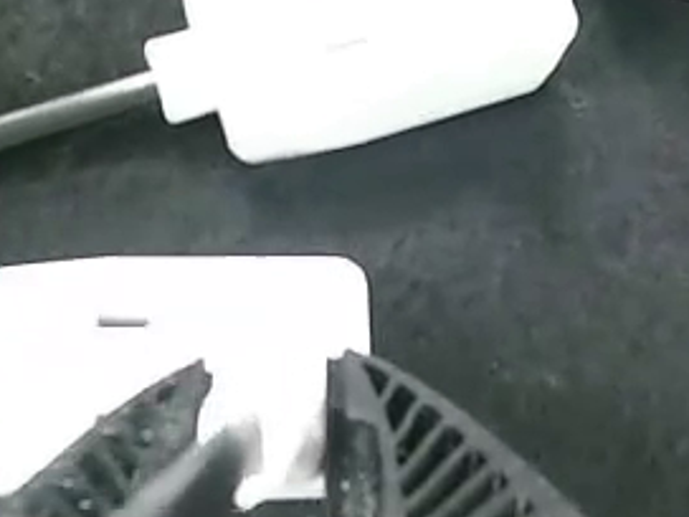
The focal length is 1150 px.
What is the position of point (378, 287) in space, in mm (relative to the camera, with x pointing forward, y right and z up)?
(158, 5, -4)

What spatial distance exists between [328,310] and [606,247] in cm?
5.0

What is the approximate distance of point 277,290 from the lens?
13.2 cm

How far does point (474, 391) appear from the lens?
0.515ft

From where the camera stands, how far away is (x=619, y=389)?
0.159 metres

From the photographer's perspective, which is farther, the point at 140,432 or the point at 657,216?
the point at 657,216

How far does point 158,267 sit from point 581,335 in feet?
0.202

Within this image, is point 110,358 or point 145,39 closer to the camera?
point 110,358

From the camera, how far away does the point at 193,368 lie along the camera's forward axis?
125 millimetres

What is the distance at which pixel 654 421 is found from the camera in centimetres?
15.9

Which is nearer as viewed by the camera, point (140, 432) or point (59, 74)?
point (140, 432)

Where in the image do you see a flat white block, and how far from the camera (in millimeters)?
(102, 345), 132 millimeters

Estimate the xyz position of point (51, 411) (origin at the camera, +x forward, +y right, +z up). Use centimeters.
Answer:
(13.2, -3.3, -1.8)

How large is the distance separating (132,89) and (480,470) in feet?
0.245

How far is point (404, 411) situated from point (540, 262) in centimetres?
4.6

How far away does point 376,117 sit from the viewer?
5.92 inches

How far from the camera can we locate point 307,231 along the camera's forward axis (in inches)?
6.24

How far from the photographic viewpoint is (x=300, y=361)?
129 mm
